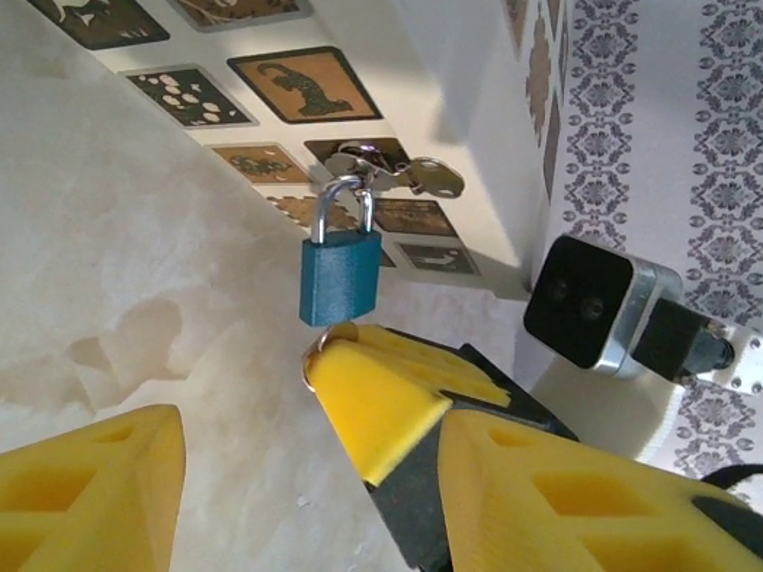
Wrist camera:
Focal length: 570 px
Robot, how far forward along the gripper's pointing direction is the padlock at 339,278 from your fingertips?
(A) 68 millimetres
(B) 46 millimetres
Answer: A
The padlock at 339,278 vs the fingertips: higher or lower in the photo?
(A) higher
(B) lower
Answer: A
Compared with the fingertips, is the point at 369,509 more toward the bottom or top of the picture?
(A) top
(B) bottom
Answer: B
